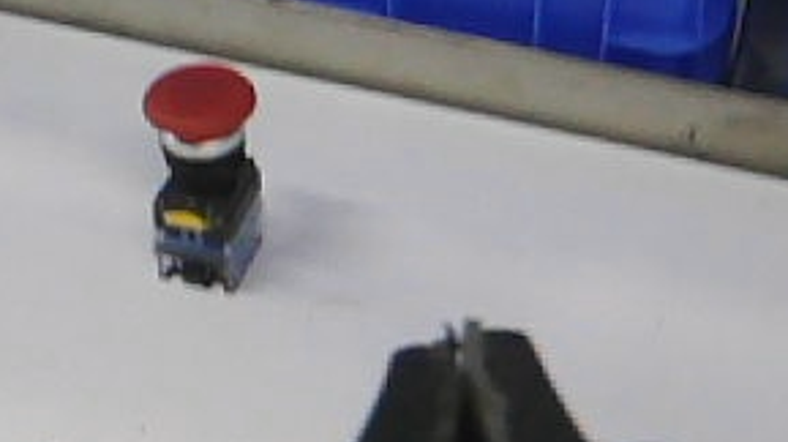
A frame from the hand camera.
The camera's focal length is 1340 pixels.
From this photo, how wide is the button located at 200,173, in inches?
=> about 1.4 in
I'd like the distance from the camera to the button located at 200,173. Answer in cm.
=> about 46.4 cm
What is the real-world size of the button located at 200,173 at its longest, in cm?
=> about 8.4 cm
